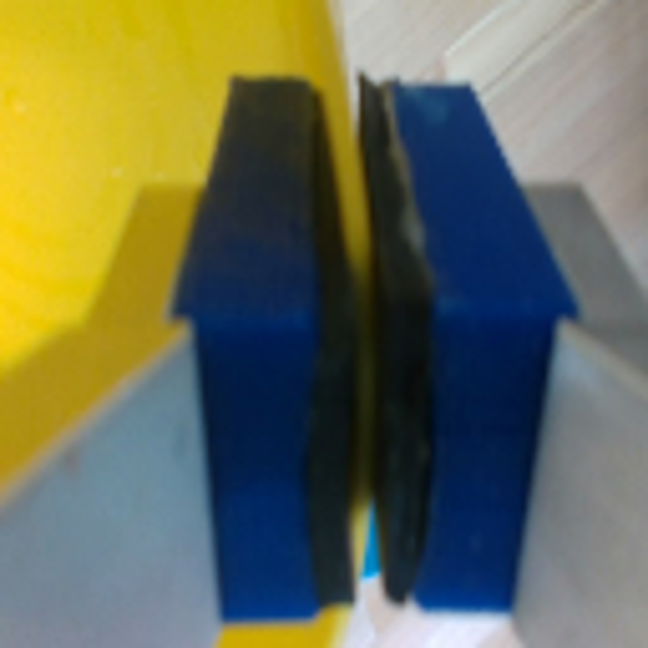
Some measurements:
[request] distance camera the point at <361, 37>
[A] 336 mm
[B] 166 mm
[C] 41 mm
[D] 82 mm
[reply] A
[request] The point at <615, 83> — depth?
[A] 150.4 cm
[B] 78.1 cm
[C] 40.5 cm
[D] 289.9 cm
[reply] C
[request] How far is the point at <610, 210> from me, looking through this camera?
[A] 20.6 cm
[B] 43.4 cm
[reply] B
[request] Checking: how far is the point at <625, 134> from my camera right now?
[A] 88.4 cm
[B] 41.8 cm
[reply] B
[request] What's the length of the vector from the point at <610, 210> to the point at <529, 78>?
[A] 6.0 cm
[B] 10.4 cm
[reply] B
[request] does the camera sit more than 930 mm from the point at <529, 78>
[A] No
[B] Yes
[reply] A
